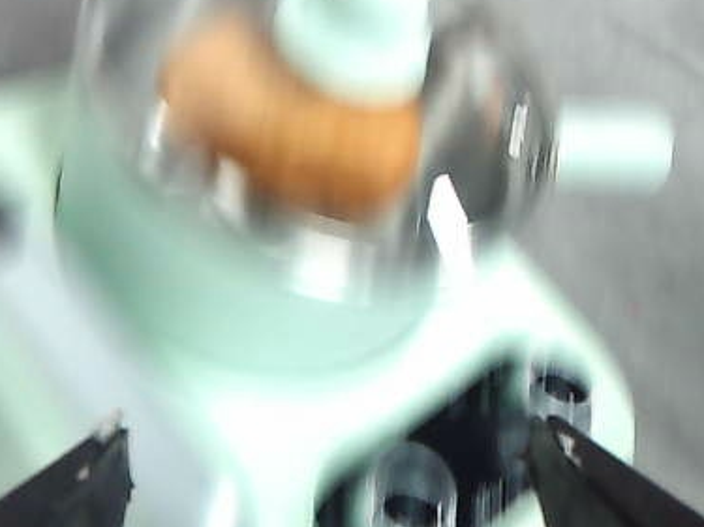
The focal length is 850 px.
[request] So is the potatoes at (291, 128) left of the fingers, or right of them?
[reply] left
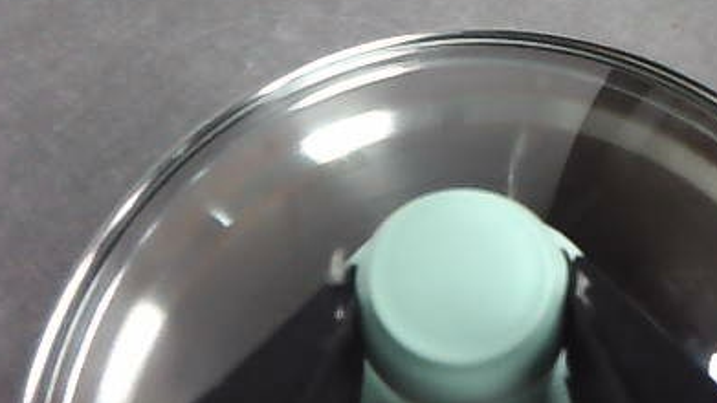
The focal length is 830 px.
[request] So is the lid at (228, 255) left of the fingers, or right of them?
[reply] left
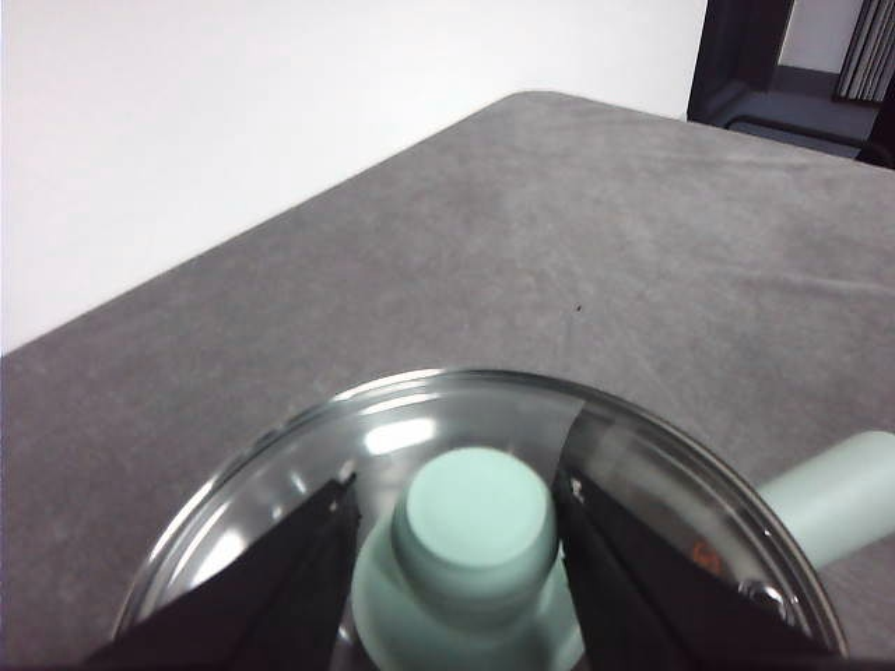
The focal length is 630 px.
[request] So is the lid at (418, 446) left of the fingers, or right of them?
[reply] left
